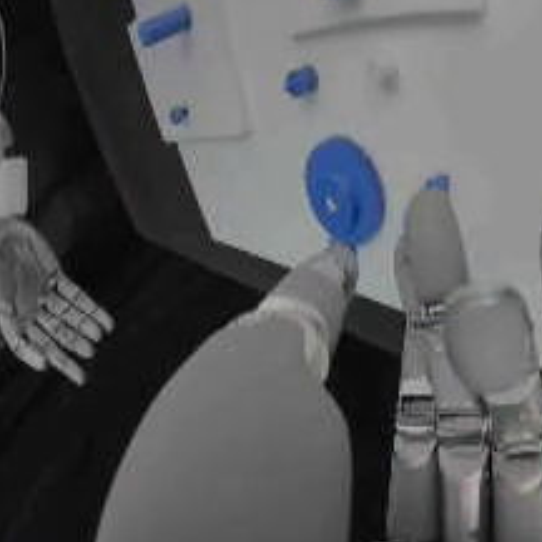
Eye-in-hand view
- Find the distance between the gear located at column 345, row 194 and the camera.
A: 8 inches
B: 13 inches
- A
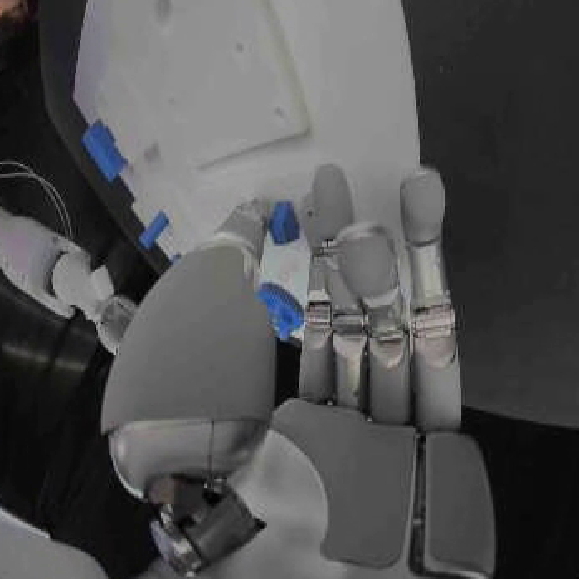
- Find the distance between pixel column 138, row 287 and the camera.
A: 43 inches
B: 27 inches
C: 17 inches
D: 68 inches
- A
